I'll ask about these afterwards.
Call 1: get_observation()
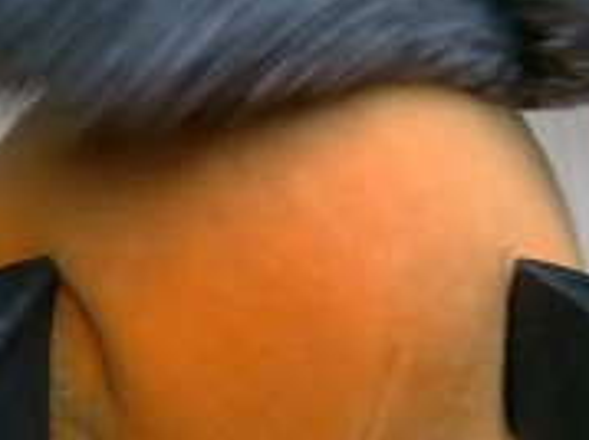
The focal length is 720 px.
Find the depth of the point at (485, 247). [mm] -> 92 mm
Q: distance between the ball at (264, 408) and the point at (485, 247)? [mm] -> 34 mm
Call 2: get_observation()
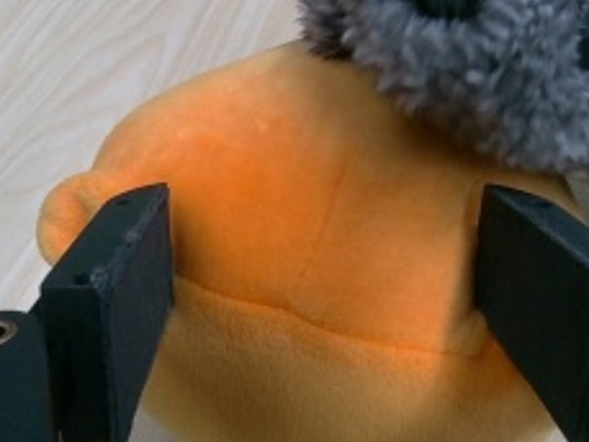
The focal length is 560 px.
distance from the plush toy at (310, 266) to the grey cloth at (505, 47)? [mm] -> 48 mm
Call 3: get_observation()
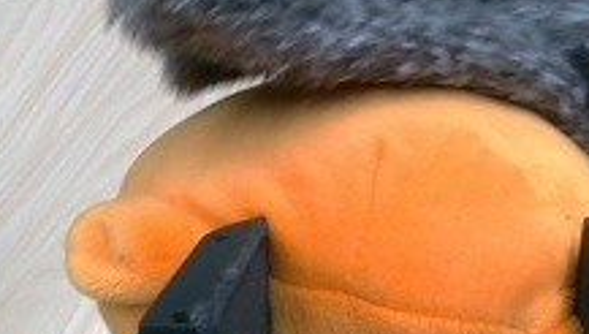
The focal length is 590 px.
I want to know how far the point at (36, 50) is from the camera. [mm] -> 350 mm
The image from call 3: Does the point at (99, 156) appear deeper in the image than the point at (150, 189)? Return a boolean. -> true
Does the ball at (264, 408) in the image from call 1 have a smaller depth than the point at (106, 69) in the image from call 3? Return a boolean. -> true
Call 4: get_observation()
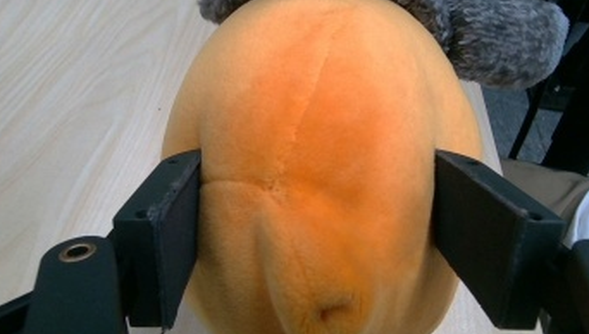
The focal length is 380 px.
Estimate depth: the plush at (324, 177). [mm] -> 81 mm
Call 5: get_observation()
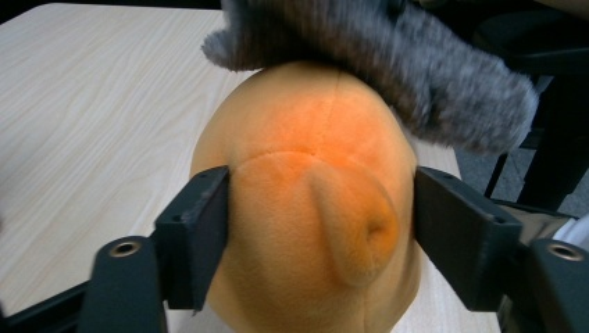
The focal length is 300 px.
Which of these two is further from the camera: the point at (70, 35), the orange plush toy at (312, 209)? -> the point at (70, 35)
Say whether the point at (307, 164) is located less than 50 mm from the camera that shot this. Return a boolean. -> false
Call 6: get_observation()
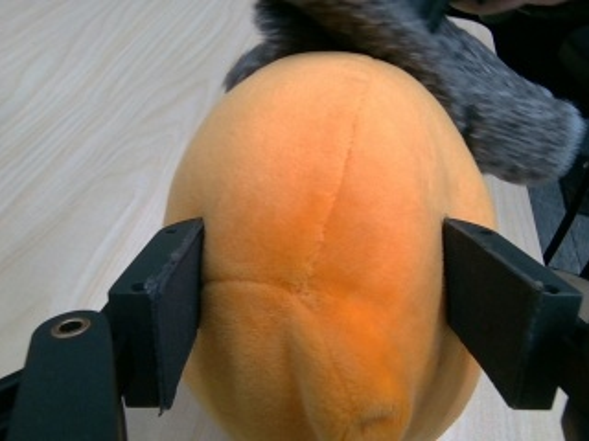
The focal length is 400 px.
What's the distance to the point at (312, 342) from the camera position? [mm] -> 77 mm
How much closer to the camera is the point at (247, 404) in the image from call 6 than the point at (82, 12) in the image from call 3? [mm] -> 291 mm
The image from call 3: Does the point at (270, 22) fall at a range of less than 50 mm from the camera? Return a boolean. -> false
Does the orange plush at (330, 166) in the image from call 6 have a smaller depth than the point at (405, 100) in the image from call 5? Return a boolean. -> true
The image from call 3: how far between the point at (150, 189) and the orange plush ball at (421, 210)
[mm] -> 50 mm
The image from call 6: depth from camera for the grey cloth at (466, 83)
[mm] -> 163 mm
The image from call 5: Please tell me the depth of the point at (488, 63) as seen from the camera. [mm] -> 133 mm
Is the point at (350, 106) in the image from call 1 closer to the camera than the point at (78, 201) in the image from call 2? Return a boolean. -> true
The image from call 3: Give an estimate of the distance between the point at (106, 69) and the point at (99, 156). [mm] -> 67 mm
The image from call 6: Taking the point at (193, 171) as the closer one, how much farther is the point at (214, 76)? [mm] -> 211 mm
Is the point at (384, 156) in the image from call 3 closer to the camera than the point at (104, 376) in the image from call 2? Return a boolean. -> false
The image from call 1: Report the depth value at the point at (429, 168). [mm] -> 90 mm
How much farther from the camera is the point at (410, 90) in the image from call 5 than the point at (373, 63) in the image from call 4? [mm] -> 37 mm
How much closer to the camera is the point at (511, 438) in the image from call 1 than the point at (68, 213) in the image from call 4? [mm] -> 94 mm
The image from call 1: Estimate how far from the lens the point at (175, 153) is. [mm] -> 88 mm
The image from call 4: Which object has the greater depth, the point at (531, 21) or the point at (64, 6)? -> the point at (64, 6)
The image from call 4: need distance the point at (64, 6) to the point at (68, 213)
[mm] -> 201 mm
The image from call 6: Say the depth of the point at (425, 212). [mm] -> 90 mm
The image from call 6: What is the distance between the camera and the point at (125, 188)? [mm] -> 227 mm
